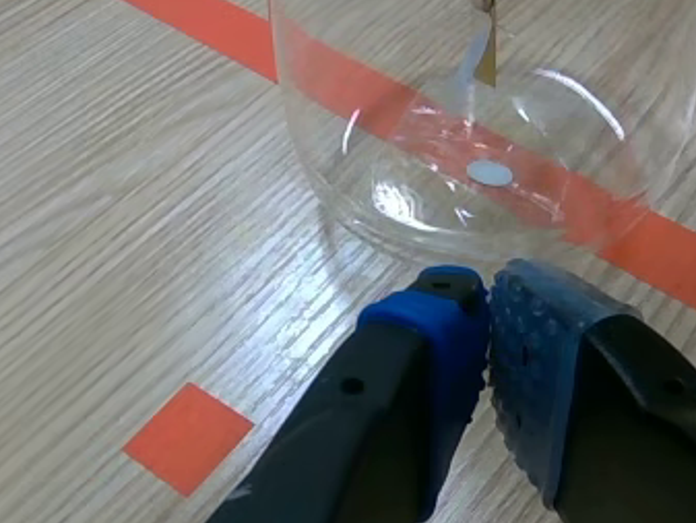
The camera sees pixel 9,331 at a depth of 19.9 cm.
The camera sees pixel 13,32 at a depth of 27.7 cm.
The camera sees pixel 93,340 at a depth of 19.4 cm.
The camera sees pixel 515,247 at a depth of 19.0 cm.
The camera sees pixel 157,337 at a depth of 19.2 cm.
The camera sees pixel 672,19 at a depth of 15.6 cm.
